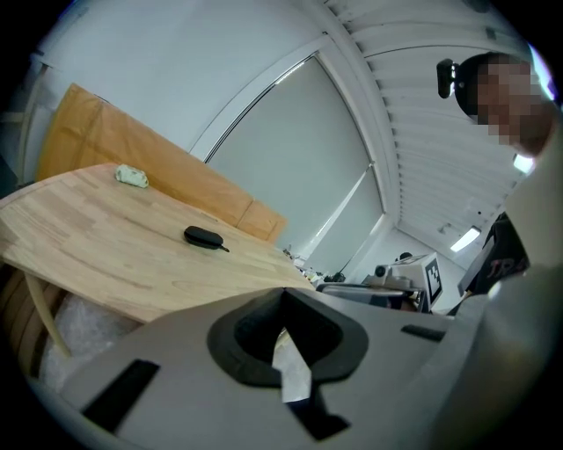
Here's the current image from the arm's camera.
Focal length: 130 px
(1) What depth would a depth sensor at the camera report for the spot at pixel column 339, row 173, in centimeters?
Solution: 158.8 centimeters
(2) How far back from the spot at pixel column 382, row 275 is the spot at pixel column 269, row 164 along the optical axis, in centimeters?
Solution: 92.2 centimeters
(3) Which is nearer in depth, the spot at pixel column 191, row 168 or the spot at pixel column 231, row 221?
Solution: the spot at pixel column 191, row 168
